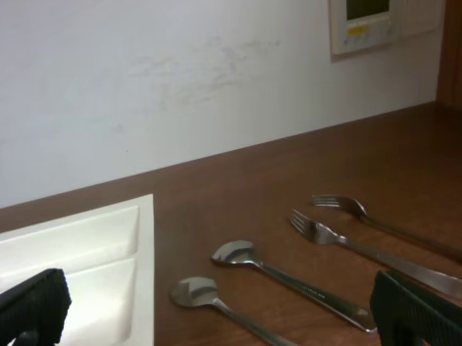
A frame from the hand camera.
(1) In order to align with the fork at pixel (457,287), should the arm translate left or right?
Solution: right
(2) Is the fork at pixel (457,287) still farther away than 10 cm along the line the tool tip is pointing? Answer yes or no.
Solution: yes
